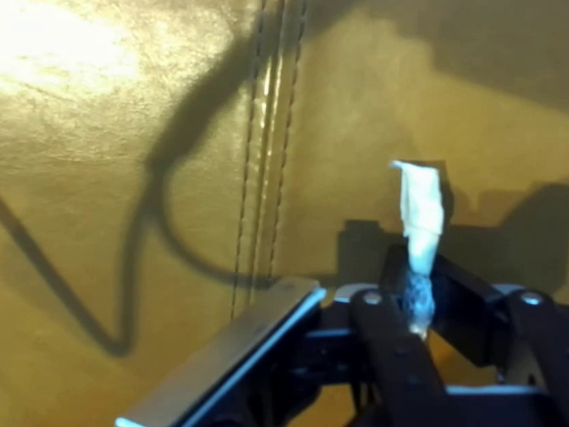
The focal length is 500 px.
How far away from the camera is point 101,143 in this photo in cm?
16.9

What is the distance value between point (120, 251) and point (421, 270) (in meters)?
0.10

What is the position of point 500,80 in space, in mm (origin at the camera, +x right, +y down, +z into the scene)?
(63, -39, 143)

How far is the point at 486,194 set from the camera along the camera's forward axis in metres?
0.15

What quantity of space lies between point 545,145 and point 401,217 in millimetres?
48

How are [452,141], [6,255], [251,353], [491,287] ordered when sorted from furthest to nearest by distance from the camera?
[6,255] → [452,141] → [491,287] → [251,353]

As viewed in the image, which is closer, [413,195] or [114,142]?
[413,195]

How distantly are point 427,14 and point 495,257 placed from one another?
0.08m

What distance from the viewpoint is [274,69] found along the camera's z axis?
0.506 ft

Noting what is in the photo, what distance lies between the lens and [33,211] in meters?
0.18

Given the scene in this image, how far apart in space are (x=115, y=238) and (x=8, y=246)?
39 mm

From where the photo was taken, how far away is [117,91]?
165 mm

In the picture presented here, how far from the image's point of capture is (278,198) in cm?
16.5

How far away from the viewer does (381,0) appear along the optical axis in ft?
0.47

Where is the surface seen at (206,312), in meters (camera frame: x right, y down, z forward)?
(-0.027, 0.035, 0.180)

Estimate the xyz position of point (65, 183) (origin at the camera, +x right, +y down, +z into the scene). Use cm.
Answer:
(-7.2, -1.0, 17.4)

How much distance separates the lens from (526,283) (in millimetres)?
157

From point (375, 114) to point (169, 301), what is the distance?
9.6cm

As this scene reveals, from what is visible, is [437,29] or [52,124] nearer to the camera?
[437,29]

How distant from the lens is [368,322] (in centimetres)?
11.1

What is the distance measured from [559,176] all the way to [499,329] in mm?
57

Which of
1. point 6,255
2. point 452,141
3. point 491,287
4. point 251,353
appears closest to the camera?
point 251,353

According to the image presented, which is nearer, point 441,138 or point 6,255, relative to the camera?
point 441,138
